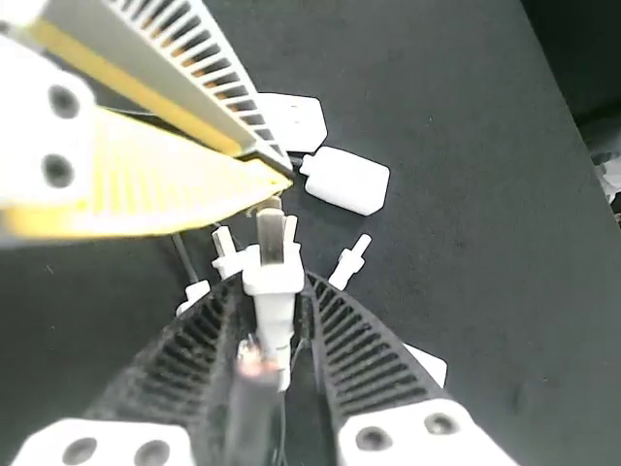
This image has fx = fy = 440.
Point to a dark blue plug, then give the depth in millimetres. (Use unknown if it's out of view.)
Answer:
unknown
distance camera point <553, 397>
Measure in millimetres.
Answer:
334 millimeters
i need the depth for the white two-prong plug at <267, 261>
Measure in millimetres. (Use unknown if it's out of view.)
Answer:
117 millimeters
